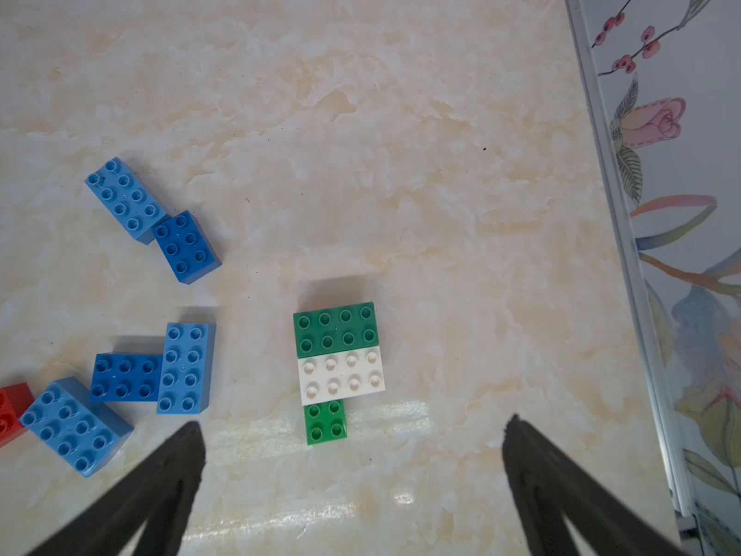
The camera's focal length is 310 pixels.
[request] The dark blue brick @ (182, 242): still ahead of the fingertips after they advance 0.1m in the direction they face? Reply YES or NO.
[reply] YES
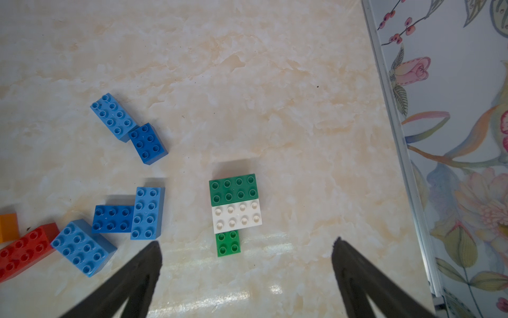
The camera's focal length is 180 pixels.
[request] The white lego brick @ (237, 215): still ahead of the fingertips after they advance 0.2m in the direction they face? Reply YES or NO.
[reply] NO
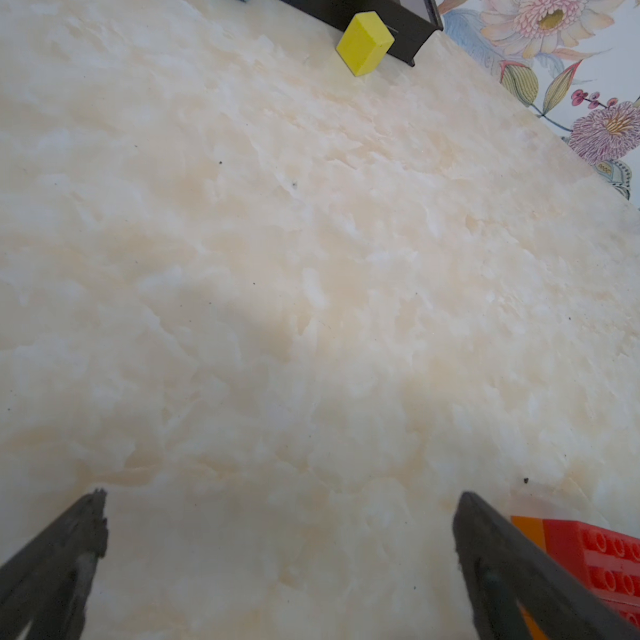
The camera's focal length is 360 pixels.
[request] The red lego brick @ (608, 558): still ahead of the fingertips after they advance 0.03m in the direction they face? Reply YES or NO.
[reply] YES
